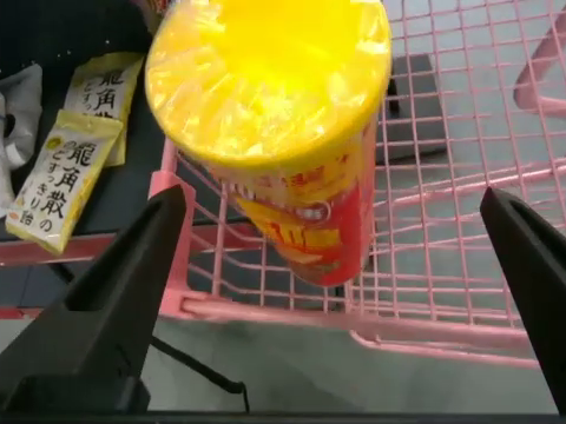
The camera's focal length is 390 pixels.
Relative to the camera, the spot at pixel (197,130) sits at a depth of 3.9 inches.
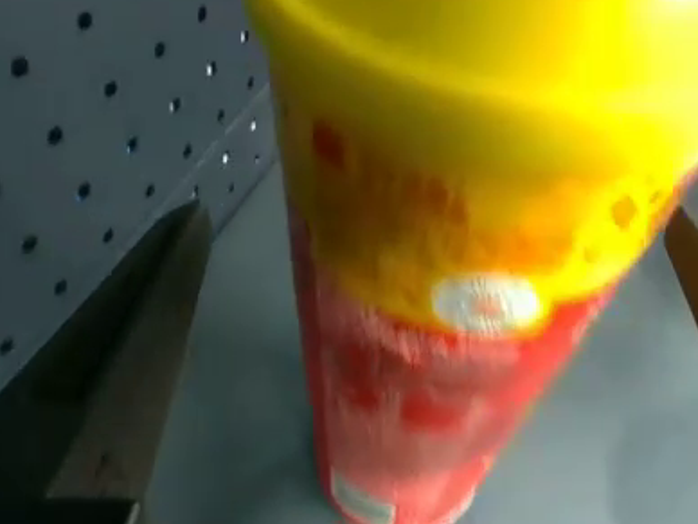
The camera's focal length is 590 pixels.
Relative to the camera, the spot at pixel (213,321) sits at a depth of 10.8 inches.
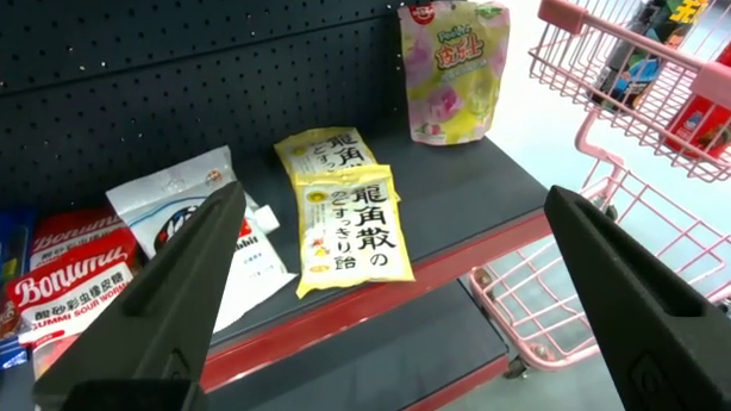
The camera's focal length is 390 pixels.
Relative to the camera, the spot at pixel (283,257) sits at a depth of 18.3 inches.
